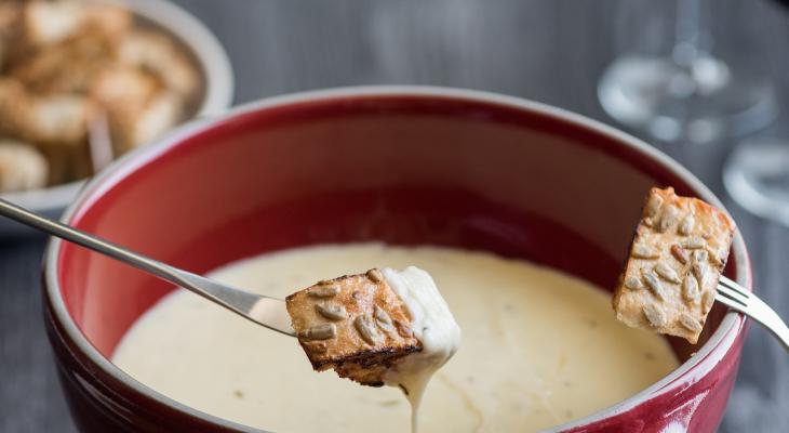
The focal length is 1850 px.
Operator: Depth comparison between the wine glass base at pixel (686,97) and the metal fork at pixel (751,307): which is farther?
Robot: The wine glass base
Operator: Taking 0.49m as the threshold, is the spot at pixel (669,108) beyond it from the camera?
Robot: Yep
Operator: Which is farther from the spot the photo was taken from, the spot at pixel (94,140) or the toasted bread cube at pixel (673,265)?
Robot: The spot at pixel (94,140)
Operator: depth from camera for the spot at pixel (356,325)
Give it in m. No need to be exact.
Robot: 0.43m
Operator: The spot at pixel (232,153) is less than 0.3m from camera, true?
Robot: Nope
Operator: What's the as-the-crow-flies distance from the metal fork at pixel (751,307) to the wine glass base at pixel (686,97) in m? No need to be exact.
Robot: 0.39m
